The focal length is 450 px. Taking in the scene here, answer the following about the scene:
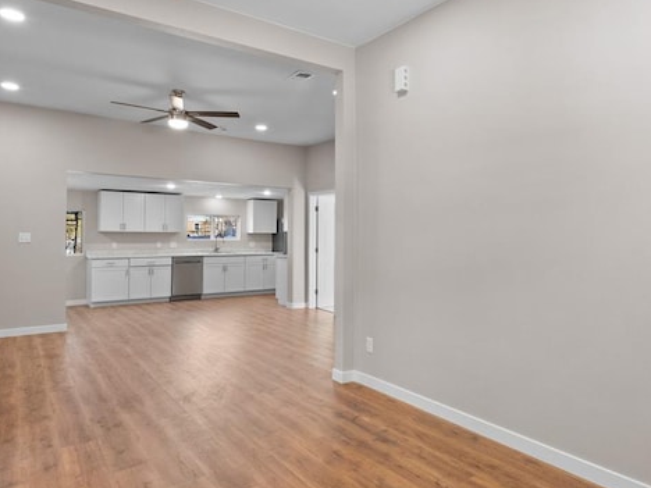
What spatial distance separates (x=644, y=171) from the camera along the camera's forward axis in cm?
203

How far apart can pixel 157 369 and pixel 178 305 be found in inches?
179

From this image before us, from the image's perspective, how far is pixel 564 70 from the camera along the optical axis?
2.37m

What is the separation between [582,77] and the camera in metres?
2.28

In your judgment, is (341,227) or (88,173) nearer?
(341,227)

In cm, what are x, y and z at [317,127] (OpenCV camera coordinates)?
(-10, -177, 677)

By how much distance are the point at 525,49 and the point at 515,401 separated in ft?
6.98

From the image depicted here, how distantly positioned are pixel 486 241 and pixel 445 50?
140 centimetres

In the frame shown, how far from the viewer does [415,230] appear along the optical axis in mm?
3391

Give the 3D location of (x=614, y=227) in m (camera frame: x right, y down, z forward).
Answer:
(1.47, -0.08, 2.15)

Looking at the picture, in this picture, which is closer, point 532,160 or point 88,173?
point 532,160

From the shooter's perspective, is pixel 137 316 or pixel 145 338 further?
pixel 137 316

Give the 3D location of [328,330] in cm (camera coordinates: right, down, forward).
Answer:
(7, 121, 637)

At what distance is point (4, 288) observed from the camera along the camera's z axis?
6.08 meters

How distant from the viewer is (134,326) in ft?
22.6

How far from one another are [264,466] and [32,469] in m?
1.27

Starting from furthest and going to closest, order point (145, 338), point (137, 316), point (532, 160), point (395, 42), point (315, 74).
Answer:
1. point (137, 316)
2. point (145, 338)
3. point (315, 74)
4. point (395, 42)
5. point (532, 160)

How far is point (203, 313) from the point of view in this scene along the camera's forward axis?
26.1 feet

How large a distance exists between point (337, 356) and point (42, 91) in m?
4.61

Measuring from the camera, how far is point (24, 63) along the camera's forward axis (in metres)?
4.59

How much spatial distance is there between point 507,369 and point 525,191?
3.61ft

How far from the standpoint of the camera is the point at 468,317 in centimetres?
297

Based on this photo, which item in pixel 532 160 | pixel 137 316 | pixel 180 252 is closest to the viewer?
pixel 532 160
